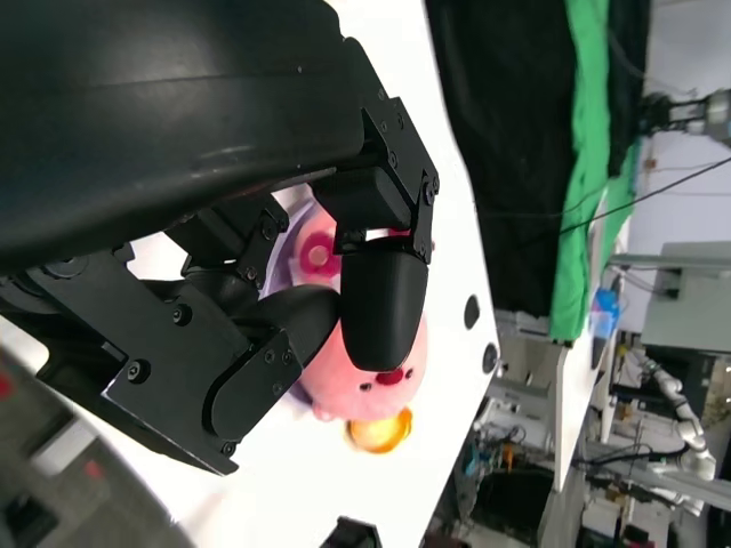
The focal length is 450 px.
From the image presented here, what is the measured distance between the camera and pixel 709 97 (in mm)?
1099

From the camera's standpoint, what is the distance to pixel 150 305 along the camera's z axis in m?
0.079

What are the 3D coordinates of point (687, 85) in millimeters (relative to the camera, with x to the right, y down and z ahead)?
(1227, -738, 1744)

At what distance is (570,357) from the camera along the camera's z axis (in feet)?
4.139

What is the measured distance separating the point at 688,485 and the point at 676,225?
1.364 metres

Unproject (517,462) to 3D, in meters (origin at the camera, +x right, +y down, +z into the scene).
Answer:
(1.004, 1.299, 3.094)

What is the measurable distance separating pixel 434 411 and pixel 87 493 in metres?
0.840

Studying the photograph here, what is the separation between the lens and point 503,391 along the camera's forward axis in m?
1.563

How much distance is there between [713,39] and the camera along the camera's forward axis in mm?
1626

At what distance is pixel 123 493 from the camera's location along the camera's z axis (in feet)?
3.517

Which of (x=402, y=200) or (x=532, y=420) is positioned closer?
(x=402, y=200)

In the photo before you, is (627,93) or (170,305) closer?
(170,305)

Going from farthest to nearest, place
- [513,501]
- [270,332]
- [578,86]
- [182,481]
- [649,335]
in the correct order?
1. [513,501]
2. [649,335]
3. [578,86]
4. [182,481]
5. [270,332]

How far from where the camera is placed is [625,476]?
8.557 feet

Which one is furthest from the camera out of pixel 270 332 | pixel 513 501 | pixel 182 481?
pixel 513 501

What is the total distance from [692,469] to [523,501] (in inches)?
40.43

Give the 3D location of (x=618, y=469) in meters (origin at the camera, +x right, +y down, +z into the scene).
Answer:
(1.443, 1.146, 2.623)

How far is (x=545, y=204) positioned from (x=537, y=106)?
20.6cm

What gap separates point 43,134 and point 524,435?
3.214 m

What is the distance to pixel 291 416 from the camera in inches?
16.53

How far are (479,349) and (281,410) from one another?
0.506m

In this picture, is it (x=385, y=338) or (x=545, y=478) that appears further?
(x=545, y=478)

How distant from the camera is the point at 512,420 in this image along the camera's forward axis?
2988 mm
